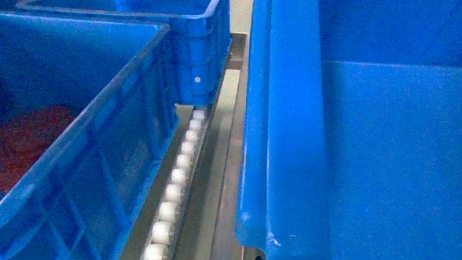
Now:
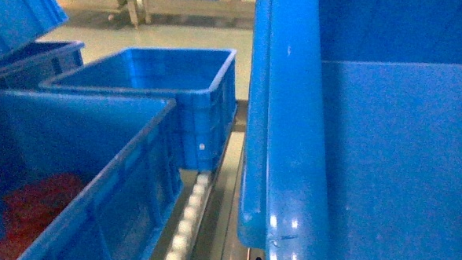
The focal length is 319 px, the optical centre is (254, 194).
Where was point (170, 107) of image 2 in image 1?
[165, 32]
